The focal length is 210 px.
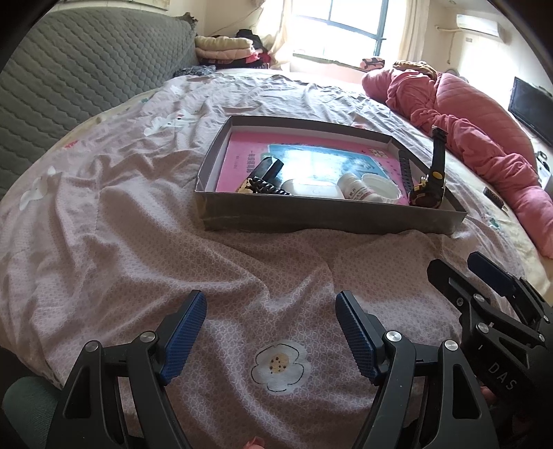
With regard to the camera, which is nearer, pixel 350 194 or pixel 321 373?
pixel 321 373

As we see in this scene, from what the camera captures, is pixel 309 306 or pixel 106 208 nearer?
pixel 309 306

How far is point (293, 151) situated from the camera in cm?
28.3

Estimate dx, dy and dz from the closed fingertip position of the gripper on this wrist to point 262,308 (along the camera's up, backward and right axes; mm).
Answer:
(-12, -1, -7)

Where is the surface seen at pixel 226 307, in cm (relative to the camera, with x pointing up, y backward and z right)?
(-4.5, -12.7, -2.9)

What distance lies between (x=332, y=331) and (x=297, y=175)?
17.3 cm

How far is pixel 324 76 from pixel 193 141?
2.885m

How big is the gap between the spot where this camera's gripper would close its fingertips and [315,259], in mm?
53

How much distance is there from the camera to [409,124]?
644 millimetres

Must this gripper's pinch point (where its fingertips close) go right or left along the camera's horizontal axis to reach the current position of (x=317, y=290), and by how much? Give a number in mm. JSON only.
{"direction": "right", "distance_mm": 31}

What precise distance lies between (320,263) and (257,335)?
75 millimetres

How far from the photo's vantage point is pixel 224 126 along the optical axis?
0.268m

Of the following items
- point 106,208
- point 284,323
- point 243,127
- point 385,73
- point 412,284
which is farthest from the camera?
point 385,73

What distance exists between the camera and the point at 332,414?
3.53 inches

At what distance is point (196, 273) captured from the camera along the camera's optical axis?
0.140m

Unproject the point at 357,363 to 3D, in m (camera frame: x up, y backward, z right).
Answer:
(-0.055, -0.075, 0.037)

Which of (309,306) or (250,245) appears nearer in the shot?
(309,306)

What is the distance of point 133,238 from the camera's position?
0.510 feet

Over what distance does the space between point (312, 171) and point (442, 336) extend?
22.3cm

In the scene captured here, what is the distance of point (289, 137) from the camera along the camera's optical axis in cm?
32.2

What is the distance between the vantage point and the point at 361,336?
0.076m

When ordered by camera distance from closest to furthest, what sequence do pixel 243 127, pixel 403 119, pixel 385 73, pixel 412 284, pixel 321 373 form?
1. pixel 321 373
2. pixel 412 284
3. pixel 243 127
4. pixel 403 119
5. pixel 385 73

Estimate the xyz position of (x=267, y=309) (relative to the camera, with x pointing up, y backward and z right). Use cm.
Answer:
(-4.7, -13.2, -0.4)

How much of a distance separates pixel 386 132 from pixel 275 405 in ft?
2.023

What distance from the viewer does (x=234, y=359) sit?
0.351 ft

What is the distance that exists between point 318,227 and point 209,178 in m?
0.113

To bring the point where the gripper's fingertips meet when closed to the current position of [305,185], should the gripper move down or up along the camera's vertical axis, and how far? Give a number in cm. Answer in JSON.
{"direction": "up", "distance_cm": 8.1}
